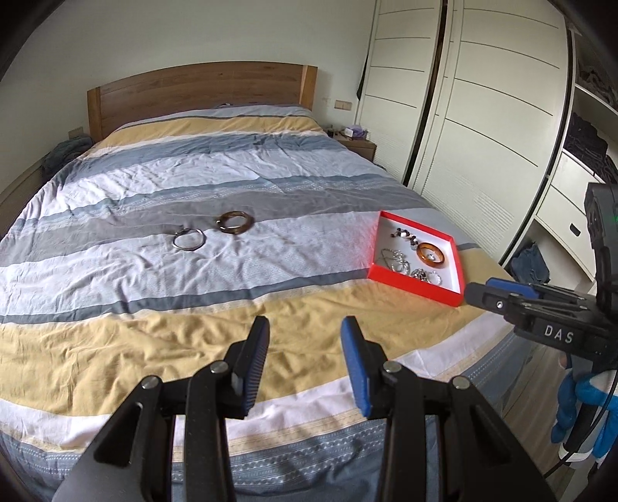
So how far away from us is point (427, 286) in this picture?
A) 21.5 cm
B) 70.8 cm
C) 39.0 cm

C

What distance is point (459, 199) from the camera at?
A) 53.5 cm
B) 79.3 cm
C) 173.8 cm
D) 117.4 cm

D

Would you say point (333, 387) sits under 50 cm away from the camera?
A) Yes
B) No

A

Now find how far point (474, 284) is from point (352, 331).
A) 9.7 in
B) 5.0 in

B

